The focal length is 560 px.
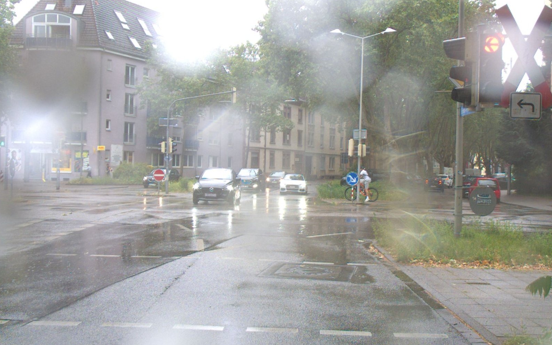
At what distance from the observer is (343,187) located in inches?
1323

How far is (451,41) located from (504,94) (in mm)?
920

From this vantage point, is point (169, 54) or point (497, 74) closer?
point (497, 74)

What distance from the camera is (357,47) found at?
36.7m

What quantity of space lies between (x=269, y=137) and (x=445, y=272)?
231 ft

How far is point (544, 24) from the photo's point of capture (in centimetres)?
694

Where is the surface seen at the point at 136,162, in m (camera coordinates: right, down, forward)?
(-14.21, -0.95, 57.11)

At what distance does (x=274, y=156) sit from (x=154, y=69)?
27.8 m

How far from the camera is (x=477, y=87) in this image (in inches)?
278

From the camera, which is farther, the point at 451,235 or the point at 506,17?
the point at 451,235

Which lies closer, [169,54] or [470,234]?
[470,234]

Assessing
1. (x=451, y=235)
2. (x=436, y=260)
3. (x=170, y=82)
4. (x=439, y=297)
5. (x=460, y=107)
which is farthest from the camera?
(x=170, y=82)

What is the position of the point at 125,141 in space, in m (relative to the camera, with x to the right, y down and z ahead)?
(-14.97, -2.96, 55.78)

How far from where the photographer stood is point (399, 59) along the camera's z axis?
34.0 metres

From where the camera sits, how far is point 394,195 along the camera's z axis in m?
32.1

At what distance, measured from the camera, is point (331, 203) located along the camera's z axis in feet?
90.8

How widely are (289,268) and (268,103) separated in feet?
199

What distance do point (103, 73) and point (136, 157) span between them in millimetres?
8624

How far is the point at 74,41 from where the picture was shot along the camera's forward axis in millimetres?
52944

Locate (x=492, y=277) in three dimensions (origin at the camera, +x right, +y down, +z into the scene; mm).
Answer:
(3111, 1441, 7951)

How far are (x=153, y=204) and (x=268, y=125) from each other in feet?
115

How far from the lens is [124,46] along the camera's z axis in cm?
5570

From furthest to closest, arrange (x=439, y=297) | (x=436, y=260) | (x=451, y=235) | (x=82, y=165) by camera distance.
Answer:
(x=82, y=165) > (x=451, y=235) > (x=436, y=260) > (x=439, y=297)
